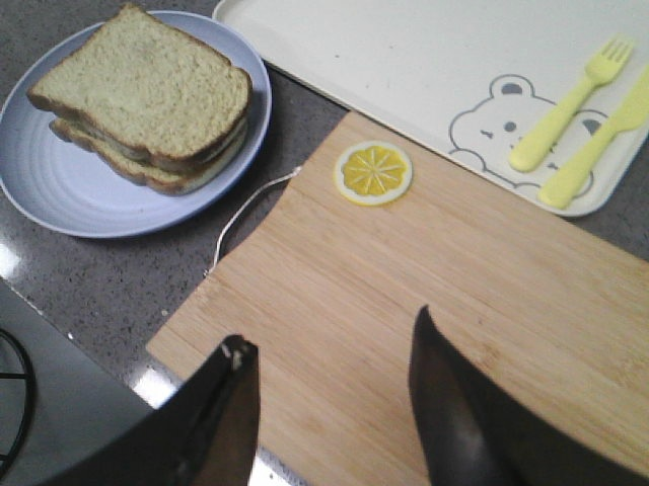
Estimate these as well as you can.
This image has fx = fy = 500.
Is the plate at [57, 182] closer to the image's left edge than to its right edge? yes
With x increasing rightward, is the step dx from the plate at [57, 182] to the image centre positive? yes
